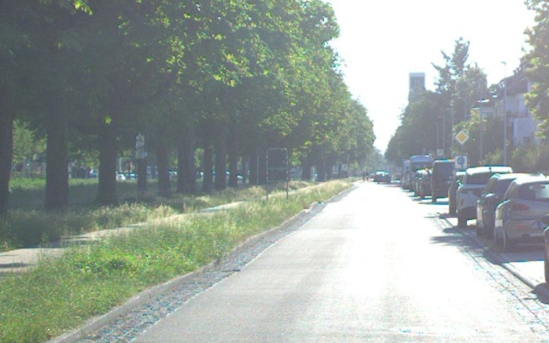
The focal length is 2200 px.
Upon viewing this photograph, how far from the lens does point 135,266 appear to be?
97.5ft

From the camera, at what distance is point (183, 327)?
70.1ft

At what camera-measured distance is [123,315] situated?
2261 centimetres

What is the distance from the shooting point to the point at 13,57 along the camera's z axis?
148 feet
